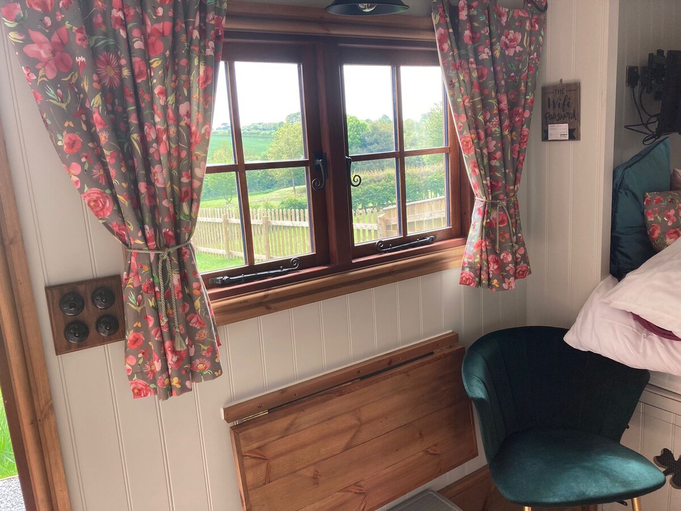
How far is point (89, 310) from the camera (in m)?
1.395
